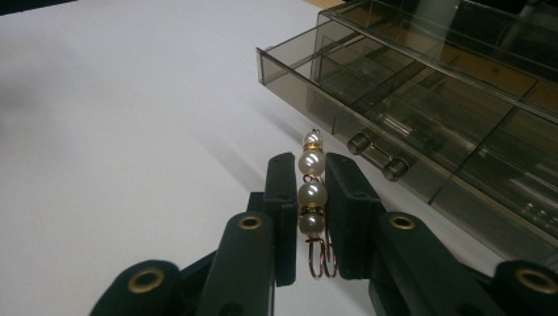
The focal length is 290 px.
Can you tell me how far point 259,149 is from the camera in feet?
0.89

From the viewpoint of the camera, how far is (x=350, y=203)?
72mm

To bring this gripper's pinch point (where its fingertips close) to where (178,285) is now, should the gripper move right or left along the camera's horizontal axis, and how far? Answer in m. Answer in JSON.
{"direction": "left", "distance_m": 0.029}

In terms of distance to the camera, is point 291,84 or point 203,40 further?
point 203,40

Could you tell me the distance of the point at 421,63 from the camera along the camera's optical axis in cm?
19.1

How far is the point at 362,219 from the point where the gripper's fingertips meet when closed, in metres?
0.04

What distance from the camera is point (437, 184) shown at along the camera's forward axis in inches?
5.73

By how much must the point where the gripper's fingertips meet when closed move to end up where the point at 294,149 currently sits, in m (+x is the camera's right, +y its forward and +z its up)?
(0.006, 0.161, 0.014)

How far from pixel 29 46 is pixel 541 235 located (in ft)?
1.77

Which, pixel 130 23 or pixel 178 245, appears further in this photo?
pixel 130 23

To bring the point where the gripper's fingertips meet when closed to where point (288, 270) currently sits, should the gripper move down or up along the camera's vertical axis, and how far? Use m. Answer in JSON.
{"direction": "down", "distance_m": 0.023}

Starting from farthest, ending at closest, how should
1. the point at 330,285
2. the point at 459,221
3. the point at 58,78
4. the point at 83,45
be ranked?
the point at 83,45 → the point at 58,78 → the point at 330,285 → the point at 459,221

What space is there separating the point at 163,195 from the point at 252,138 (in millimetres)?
96

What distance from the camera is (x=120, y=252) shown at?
203 millimetres

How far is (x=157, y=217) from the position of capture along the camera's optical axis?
221 mm

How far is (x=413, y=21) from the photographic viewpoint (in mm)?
264

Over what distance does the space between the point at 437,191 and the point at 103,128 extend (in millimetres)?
294

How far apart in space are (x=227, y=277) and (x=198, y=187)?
19.8cm

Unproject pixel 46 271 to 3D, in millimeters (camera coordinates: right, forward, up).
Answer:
(-157, 192, -77)

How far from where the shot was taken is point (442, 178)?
142mm

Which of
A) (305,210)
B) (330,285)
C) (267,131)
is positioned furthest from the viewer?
(267,131)

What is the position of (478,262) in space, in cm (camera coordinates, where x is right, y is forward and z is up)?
(14.5, 20.6, -7.6)

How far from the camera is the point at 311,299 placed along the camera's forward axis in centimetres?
18.7

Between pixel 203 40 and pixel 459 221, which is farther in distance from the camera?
pixel 203 40

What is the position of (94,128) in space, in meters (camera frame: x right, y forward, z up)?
(-0.183, 0.282, 0.029)

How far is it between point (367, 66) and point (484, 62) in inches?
4.32

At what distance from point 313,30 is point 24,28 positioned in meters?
0.44
